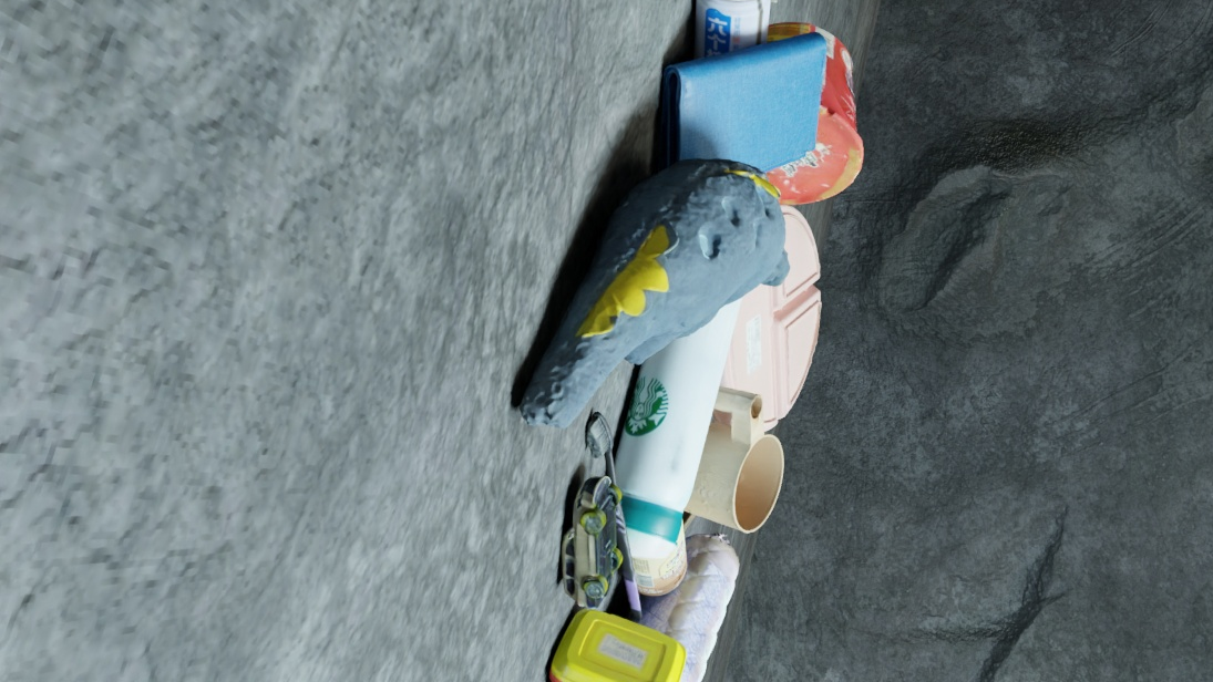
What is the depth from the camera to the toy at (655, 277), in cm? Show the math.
Edges: (519, 405), (784, 225)
Physical span parallel to the image plane ≈ 20.8 cm
Span in the image = √((784 − 519)² + (405 − 225)²) = 320 px
Focal length ≈ 1020 px
Depth = focal length × physical span / span in the image = 1020 × 20.8 / 320 = 66.3 cm
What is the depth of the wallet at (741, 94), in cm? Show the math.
Edges: (661, 101), (820, 101)
Physical span parallel to the image plane ≈ 11.5 cm
Span in the image = 820 − 661 = 159 px
Depth = focal length × physical span / span in the image = 1020 × 11.5 / 159 = 73.8 cm
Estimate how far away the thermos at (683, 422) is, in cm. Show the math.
Edges: (724, 306), (661, 546)
Physical span parallel to the image plane ≈ 19.4 cm
Span in the image = √((724 − 661)² + (546 − 306)²) = 248 px
Depth = focal length × physical span / span in the image = 1020 × 19.4 / 248 = 79.8 cm
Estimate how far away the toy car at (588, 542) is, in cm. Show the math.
Edges: (595, 476), (590, 607)
Physical span parallel to the image plane ≈ 8.9 cm
Span in the image = √((595 − 590)² + (607 − 476)²) = 131 px
Depth = focal length × physical span / span in the image = 1020 × 8.9 / 131 = 69.3 cm
